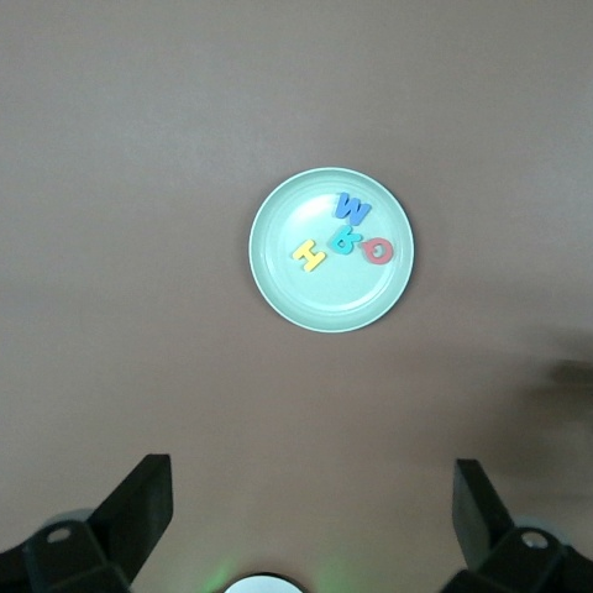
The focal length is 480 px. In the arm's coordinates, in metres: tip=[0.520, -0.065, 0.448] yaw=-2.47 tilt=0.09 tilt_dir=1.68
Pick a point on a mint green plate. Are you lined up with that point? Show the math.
Mint green plate: at (346, 293)
Where the gripper would land: (353, 292)
Gap right in the picture ≈ -0.009 m
Gap up in the picture ≈ -0.002 m
Picture right, in the arm's axes = (cos(yaw), sin(yaw)) = (cos(-2.47), sin(-2.47)) = (-0.783, -0.622)
Picture up, in the arm's axes = (-sin(yaw), cos(yaw)) = (0.622, -0.783)
Move = gap right × picture right + gap up × picture up = -0.009 × (-0.783, -0.622) + (-0.002) × (0.622, -0.783) = (0.006, 0.007) m
New position = tip + move = (0.520, -0.065) + (0.006, 0.007) = (0.526, -0.058) m
Length of the move = √(0.006² + 0.007²) = 0.009 m
Lined up (within 0.02 m)? 0.009 < 0.02, so yes
